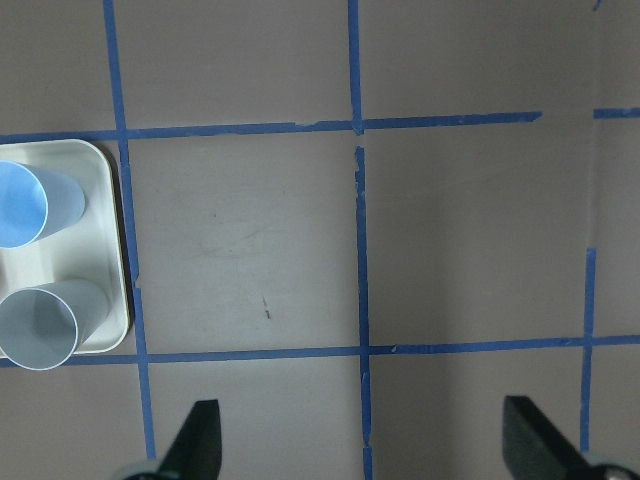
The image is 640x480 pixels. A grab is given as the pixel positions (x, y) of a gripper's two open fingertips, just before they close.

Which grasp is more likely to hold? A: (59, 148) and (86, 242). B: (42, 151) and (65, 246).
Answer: B

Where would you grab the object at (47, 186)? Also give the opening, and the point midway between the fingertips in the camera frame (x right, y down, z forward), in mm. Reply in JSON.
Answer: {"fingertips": [[43, 152], [66, 244]], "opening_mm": 85, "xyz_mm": [-246, -39, 425]}

